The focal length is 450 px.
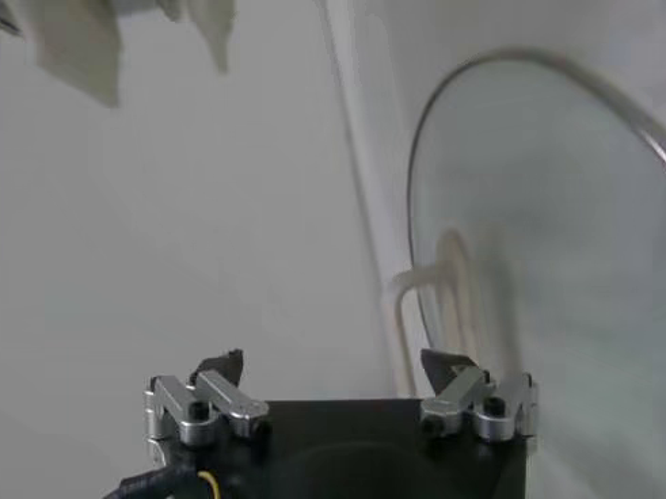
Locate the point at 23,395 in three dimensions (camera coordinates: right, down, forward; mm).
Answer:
(-372, 175, 508)

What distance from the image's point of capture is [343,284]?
0.565 m

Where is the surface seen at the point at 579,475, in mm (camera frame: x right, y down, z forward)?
(127, 116, 235)

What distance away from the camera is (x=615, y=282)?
18.2 cm

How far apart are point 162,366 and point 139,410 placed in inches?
2.50

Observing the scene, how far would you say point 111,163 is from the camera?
492 mm

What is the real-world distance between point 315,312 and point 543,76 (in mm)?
417

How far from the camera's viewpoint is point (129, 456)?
54.4 cm

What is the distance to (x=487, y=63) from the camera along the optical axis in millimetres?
227

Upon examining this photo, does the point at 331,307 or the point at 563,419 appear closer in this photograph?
the point at 563,419

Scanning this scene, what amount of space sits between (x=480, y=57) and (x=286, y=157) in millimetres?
325

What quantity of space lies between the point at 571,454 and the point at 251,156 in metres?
0.418

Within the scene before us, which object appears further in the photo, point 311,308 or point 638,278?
point 311,308

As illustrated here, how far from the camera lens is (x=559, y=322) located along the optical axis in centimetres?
22.3

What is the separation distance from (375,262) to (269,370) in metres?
0.192

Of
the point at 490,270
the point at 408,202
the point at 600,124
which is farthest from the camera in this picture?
the point at 408,202

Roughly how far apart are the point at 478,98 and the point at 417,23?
0.084 meters

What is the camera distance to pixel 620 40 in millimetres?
153

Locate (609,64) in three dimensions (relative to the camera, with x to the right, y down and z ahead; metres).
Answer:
(0.094, -0.063, 0.159)

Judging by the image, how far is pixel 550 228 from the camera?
0.212 m

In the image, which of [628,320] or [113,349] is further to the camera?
[113,349]

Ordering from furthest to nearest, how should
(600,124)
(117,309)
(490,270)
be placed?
(117,309) > (490,270) > (600,124)

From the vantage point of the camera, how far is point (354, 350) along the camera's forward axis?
581 mm
